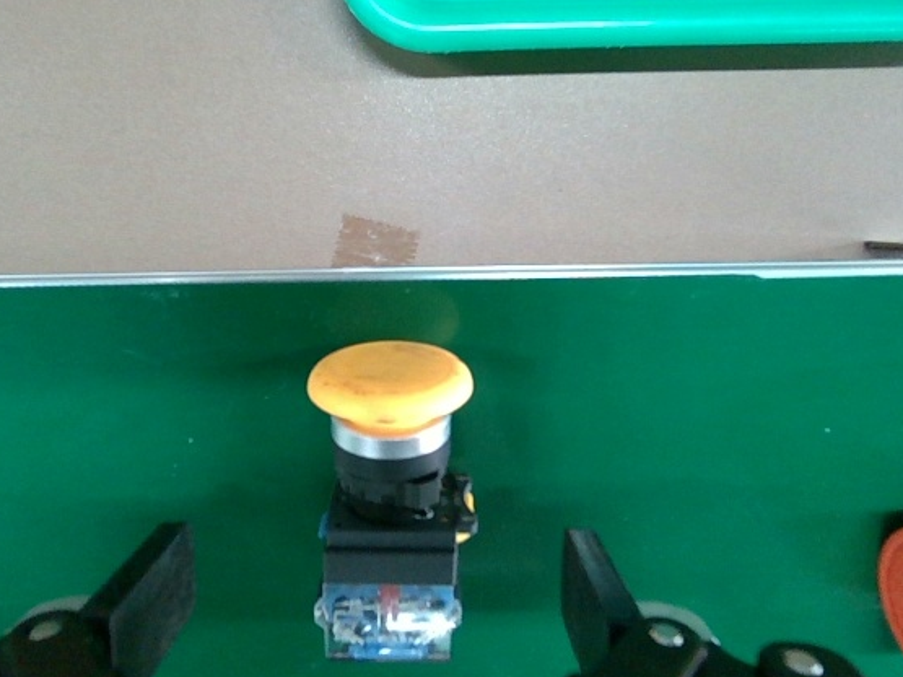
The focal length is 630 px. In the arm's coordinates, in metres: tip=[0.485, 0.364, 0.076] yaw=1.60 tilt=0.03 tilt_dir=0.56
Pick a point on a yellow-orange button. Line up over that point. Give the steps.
Yellow-orange button: at (391, 490)
Where the gripper would land: (384, 542)
Error right in the image ~ 0.003 m
Error up in the image ~ 0.021 m
Image right, in the arm's axes = (cos(yaw), sin(yaw)) = (cos(1.60), sin(1.60)) = (-0.029, 1.000)
Image up, in the arm's axes = (-sin(yaw), cos(yaw)) = (-1.000, -0.029)
Move = error right * image right + error up * image up = 0.003 * (-0.029, 1.000) + 0.021 * (-1.000, -0.029) = (-0.021, 0.002) m
Goal = tip + move = (0.485, 0.364) + (-0.021, 0.002) = (0.464, 0.366) m
Length of the move = sqrt((-0.021)**2 + 0.002**2) = 0.021 m
Lined up before moving (within 0.02 m)? 0.021 >= 0.02, so no
